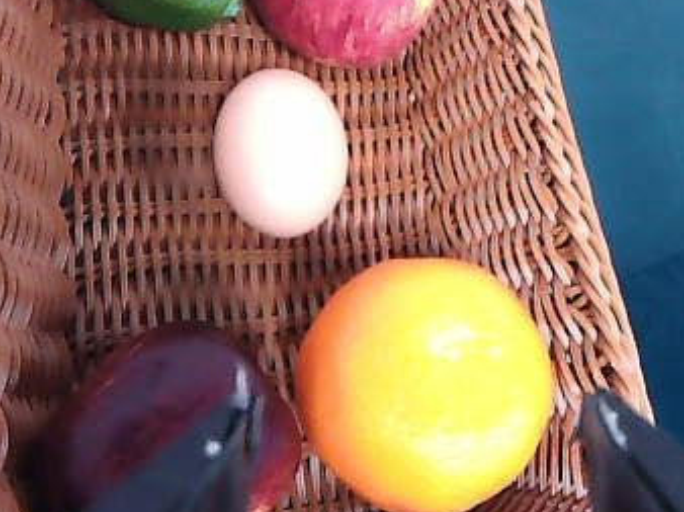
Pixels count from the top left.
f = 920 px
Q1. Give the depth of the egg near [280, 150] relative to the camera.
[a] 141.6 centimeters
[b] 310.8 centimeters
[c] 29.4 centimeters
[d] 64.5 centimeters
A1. c

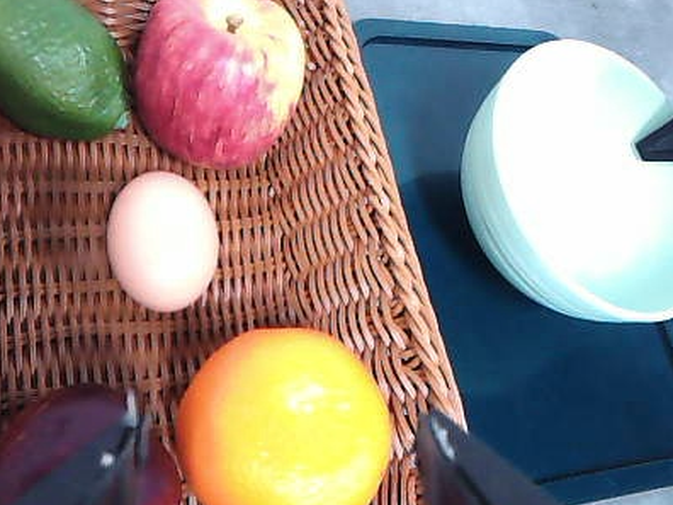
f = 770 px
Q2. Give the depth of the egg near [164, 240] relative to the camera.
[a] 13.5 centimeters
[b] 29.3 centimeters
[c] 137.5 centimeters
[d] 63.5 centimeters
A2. b

